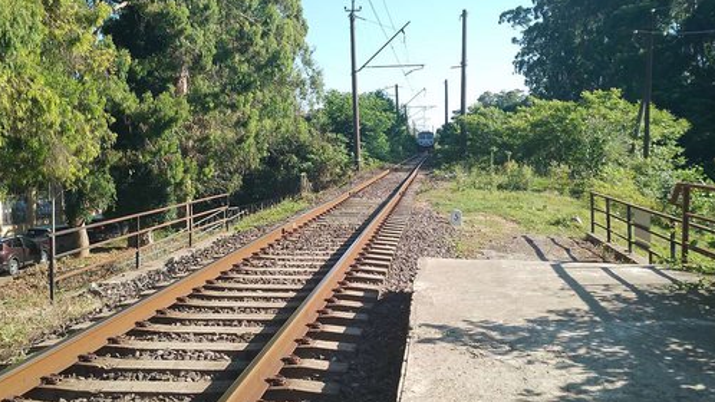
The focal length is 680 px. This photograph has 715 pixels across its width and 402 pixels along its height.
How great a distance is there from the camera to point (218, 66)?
90.3ft

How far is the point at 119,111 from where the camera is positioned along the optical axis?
21.8 metres

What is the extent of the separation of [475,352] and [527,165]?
31.1m

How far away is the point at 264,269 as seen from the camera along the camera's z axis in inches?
388

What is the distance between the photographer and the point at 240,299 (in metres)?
8.05

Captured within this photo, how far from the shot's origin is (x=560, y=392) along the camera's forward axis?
450cm

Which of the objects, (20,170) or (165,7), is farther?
(165,7)

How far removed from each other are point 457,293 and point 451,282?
24.6 inches

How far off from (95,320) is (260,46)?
23724 mm

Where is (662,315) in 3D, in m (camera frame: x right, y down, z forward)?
(2.90, 1.08, 6.51)

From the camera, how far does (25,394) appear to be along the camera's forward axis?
5.07 meters

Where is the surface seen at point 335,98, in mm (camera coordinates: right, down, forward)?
(-2062, -9529, 62380)

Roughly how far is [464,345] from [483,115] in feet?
149

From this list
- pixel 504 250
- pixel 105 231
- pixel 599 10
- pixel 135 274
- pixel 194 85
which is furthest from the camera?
pixel 599 10

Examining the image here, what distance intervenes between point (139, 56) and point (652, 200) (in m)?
18.0

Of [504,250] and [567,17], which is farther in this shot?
[567,17]

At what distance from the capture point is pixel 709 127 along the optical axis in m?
45.7

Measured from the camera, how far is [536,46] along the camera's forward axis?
77737 mm

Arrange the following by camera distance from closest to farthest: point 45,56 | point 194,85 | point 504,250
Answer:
point 504,250 → point 45,56 → point 194,85

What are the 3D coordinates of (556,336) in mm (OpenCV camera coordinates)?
(1678, 1142, 5781)

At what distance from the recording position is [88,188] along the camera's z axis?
847 inches

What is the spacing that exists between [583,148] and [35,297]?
25771 mm

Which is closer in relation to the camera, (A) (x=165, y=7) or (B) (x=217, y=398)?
(B) (x=217, y=398)
